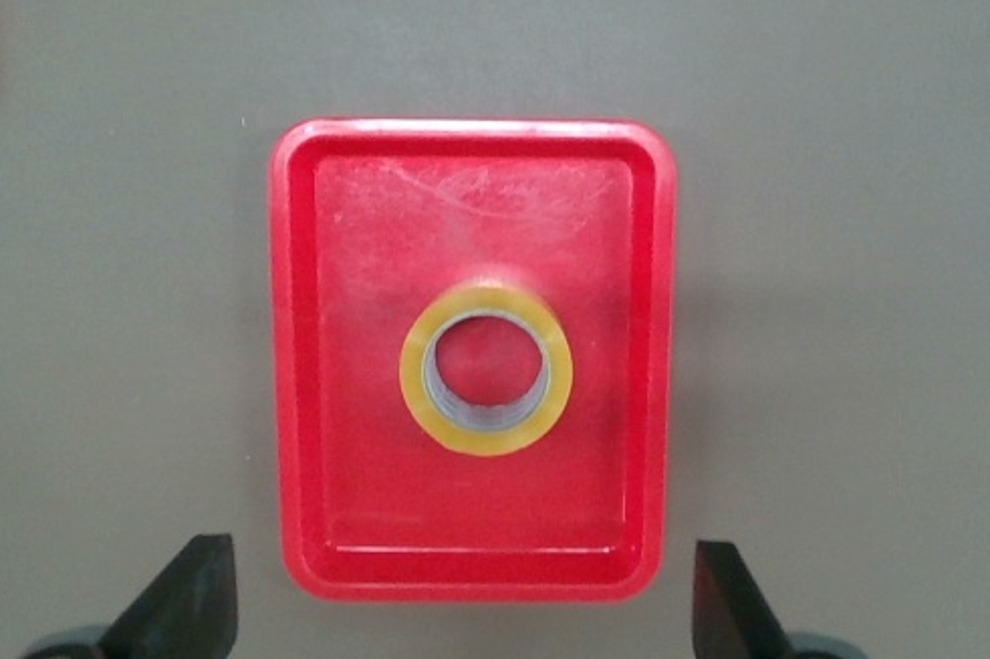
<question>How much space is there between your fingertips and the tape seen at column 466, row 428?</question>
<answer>349 millimeters</answer>
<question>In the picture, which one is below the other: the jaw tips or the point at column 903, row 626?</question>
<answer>the point at column 903, row 626</answer>
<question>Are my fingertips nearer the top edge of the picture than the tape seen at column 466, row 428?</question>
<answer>no</answer>
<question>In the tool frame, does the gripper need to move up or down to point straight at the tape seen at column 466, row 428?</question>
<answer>down</answer>
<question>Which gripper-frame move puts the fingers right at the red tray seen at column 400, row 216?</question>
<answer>70 millimeters left, 56 millimeters up, 385 millimeters forward</answer>
